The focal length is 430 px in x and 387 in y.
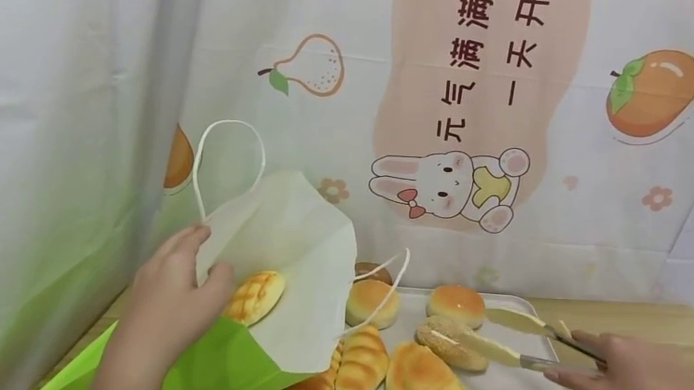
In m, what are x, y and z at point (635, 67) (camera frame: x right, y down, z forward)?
(0.414, -0.204, 0.568)

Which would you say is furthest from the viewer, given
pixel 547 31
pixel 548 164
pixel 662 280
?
pixel 662 280

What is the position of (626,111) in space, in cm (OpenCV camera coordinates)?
(41.8, -13.8, 59.7)

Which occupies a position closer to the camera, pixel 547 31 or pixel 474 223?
pixel 547 31

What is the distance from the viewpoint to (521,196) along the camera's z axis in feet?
2.193

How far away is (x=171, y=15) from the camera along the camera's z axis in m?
0.580

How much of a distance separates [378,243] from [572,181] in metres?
0.332

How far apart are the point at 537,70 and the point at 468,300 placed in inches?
15.79

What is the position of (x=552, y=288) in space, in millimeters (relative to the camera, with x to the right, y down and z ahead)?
(360, 183, 736)

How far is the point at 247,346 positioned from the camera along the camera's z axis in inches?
15.22

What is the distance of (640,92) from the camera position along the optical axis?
1.909 ft

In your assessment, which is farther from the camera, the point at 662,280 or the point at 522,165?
the point at 662,280

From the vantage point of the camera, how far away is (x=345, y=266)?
0.577 meters

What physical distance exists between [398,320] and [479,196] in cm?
25.4

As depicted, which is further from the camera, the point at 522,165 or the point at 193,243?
the point at 522,165

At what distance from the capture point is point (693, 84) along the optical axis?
0.568m

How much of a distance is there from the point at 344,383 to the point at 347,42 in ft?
1.597

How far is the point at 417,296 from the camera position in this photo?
0.732m

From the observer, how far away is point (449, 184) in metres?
0.677

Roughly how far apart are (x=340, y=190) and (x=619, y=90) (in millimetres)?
450

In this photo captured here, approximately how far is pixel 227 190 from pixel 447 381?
428mm

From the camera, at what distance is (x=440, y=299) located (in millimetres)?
702

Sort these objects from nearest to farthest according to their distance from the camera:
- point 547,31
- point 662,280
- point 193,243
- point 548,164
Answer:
point 193,243 < point 547,31 < point 548,164 < point 662,280
